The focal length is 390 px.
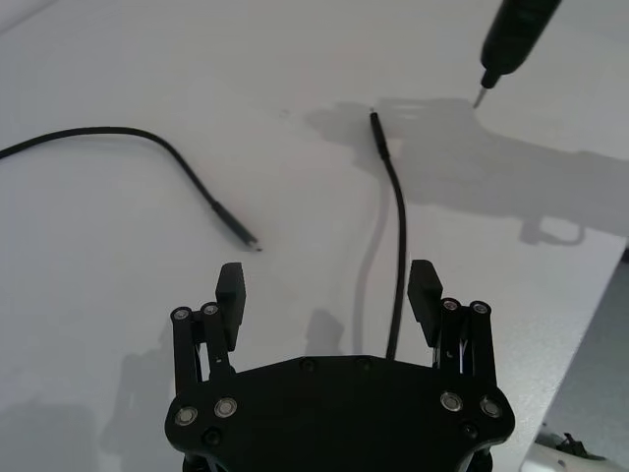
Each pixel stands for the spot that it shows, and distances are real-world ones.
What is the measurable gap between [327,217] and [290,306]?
0.215 feet

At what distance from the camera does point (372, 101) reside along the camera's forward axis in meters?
0.315

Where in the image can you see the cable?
(401, 246)

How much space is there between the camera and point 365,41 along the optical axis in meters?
0.357

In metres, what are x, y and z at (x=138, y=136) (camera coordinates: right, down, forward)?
(-0.124, -0.071, 0.271)

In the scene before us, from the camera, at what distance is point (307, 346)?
0.689ft

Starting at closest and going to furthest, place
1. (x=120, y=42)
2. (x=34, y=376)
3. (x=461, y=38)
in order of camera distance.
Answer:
(x=34, y=376), (x=120, y=42), (x=461, y=38)

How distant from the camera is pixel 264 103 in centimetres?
29.6

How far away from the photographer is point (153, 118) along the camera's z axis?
276mm

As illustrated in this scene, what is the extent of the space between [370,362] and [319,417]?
2.3cm

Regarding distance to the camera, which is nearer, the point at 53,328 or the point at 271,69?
the point at 53,328

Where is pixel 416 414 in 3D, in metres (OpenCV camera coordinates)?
(0.026, 0.045, 0.097)

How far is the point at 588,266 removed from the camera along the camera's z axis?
267 mm

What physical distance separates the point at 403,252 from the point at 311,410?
0.165m

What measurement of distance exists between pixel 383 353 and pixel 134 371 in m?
0.133

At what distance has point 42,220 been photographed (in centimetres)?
24.0

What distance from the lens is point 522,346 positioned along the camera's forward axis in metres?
0.230

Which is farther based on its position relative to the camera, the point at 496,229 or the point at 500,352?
the point at 496,229
